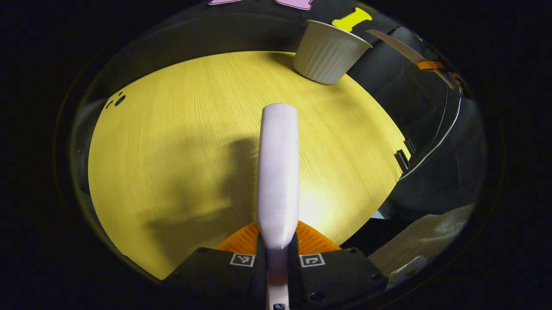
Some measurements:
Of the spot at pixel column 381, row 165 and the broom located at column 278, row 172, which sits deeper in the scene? The spot at pixel column 381, row 165, it's more distant.
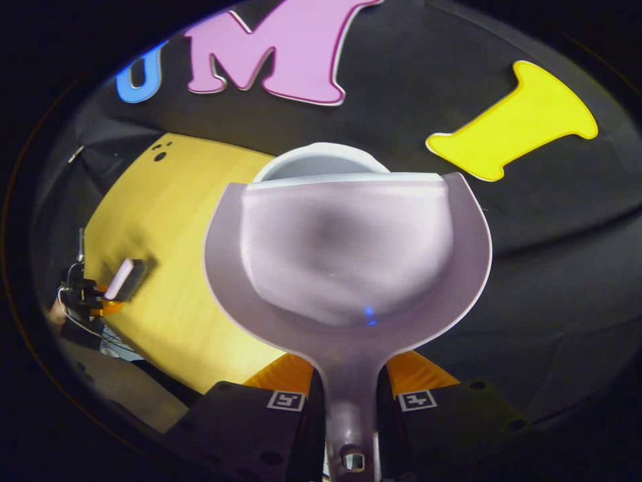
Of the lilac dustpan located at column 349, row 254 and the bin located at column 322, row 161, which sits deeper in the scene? The bin, it's more distant.
